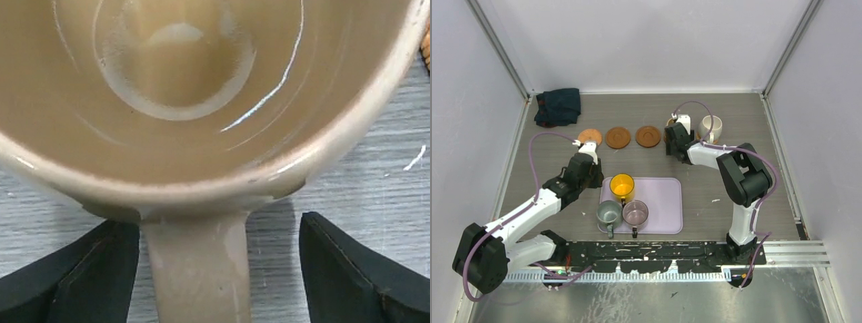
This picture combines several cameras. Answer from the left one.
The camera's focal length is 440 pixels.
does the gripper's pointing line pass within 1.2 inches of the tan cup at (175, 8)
No
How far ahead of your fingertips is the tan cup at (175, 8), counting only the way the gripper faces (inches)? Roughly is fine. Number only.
2
